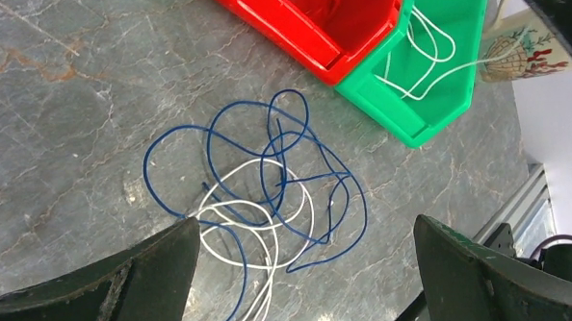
Which direction, right or left, would a camera pan that heads toward the cream mug?
(A) right
(B) left
A
In the picture, is moving to the cream mug from the centre a move away from or towards the left edge?
(A) away from
(B) towards
A
